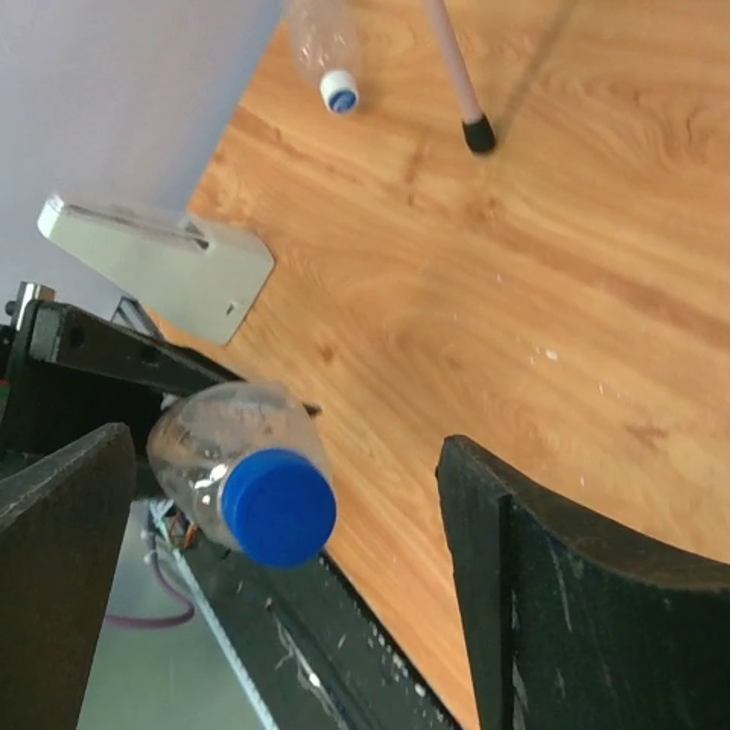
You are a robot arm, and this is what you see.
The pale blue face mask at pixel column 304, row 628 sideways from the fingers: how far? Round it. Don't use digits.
Not in the image

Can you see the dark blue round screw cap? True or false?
True

